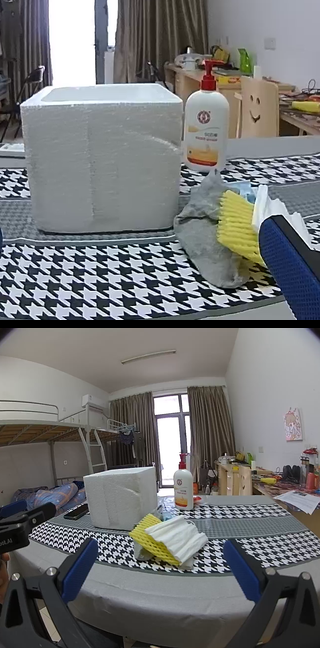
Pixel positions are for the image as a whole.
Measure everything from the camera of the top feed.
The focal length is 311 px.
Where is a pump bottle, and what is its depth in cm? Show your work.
Position in the image: (204, 129)
Opposite edges: (203, 171), (209, 69)
Size in the image = √((209 - 203)² + (171 - 69)²) = 102 px
Physical size ≈ 17.9 cm
Depth = focal length · physical size / size in the image = 311 · 17.9 / 102 = 54.6 cm
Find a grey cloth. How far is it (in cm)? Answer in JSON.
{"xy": [204, 242], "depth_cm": 30.5}
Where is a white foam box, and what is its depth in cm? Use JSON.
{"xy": [105, 156], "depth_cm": 33.6}
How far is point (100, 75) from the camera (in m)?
3.942
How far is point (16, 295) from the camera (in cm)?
25.2
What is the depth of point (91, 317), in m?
0.234
